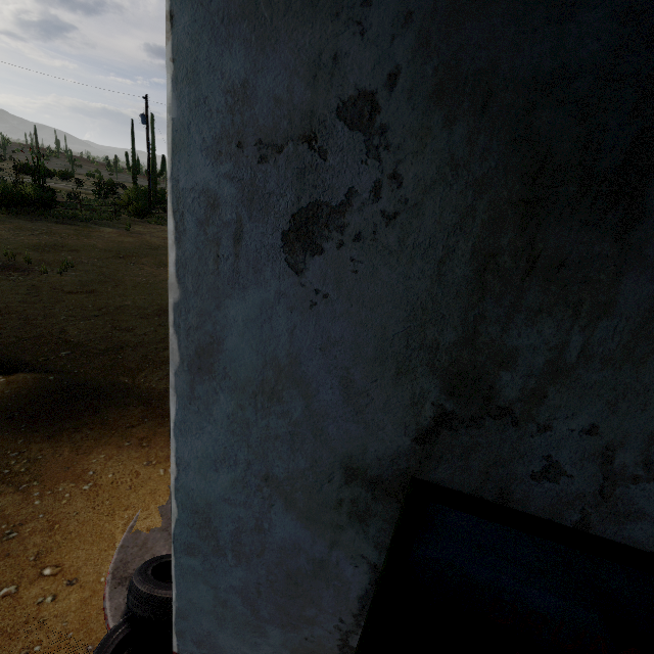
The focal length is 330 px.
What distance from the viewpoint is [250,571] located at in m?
1.53

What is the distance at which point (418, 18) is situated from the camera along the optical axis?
76cm

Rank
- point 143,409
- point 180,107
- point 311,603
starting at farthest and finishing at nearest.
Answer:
point 143,409 > point 311,603 > point 180,107

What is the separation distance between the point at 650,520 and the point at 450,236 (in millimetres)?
1037

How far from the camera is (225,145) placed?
96 centimetres

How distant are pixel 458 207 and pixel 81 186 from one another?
61.4 meters

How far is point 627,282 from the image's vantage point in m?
0.81

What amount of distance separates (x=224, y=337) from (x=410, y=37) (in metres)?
1.00

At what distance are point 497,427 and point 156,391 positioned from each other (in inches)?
220

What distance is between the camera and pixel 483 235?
2.81 feet

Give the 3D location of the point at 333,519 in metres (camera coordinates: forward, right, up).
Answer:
(1.30, 0.03, -0.76)

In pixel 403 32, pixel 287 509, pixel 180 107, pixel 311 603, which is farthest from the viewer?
pixel 311 603

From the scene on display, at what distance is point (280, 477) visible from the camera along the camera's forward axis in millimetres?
1302

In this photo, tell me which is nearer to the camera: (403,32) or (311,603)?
(403,32)

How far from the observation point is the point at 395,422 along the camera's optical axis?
109 cm

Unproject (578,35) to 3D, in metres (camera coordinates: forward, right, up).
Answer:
(0.70, 0.54, 0.62)

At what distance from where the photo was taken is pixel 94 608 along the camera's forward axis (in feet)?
8.88

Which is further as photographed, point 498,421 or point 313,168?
point 498,421

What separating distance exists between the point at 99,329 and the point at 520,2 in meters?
8.49

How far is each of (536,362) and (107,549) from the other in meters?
4.02

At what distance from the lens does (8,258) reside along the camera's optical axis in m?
10.6

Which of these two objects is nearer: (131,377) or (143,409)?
(143,409)

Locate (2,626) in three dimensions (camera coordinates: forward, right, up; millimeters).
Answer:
(2488, -2469, -2282)
